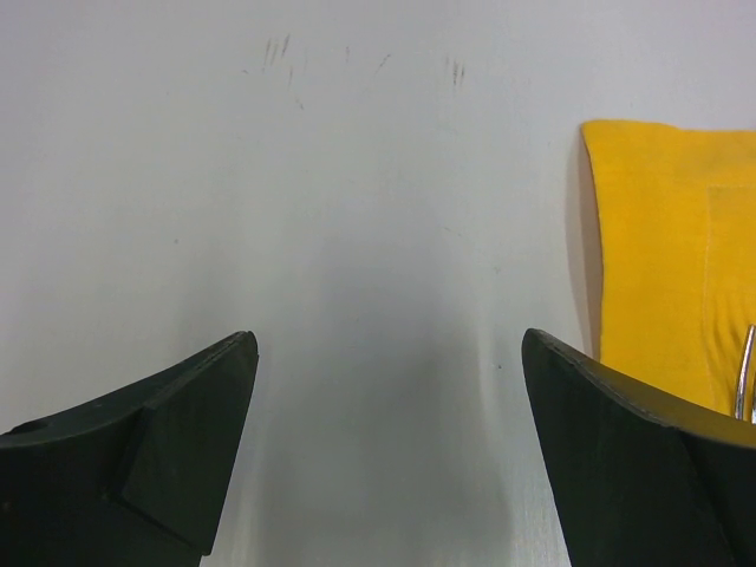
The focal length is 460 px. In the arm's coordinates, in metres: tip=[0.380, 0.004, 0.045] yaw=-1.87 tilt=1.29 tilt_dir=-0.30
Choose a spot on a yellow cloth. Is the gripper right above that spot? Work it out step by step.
Yellow cloth: pixel (676, 189)
Going straight down, the gripper lands at: (386, 365)
Gap right in the picture ≈ 0.127 m
Gap up in the picture ≈ 0.078 m
Picture right, in the arm's axes = (cos(yaw), sin(yaw)) = (cos(-1.87), sin(-1.87)) = (-0.295, -0.956)
Picture up, in the arm's axes = (-sin(yaw), cos(yaw)) = (0.956, -0.295)
Move = gap right × picture right + gap up × picture up = 0.127 × (-0.295, -0.956) + 0.078 × (0.956, -0.295) = (0.037, -0.144) m
Target = tip + move = (0.380, 0.004) + (0.037, -0.144) = (0.417, -0.140) m
Length of the move = √(0.037² + (-0.144)²) = 0.149 m
Lined up (within 0.02 m)? 0.149 ≥ 0.02, so no
